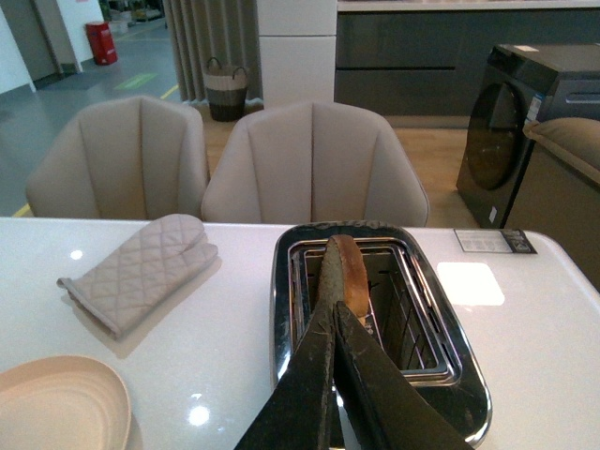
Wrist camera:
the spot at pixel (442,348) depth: 28.3 cm.
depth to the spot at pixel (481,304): 57.5 cm.
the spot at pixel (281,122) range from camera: 83.6 cm.
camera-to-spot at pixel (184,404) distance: 43.9 cm.
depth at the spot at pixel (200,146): 86.3 cm.
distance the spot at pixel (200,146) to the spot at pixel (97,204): 35.1 cm.
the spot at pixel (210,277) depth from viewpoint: 62.3 cm.
